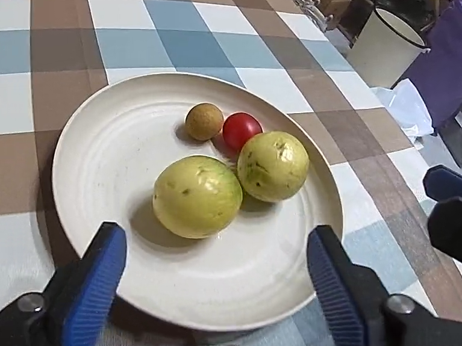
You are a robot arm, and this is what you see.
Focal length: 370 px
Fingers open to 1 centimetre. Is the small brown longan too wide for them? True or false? True.
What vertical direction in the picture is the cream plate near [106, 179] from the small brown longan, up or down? down
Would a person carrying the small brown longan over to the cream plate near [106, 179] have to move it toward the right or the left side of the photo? left
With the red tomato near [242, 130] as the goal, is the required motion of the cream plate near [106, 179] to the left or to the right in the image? right
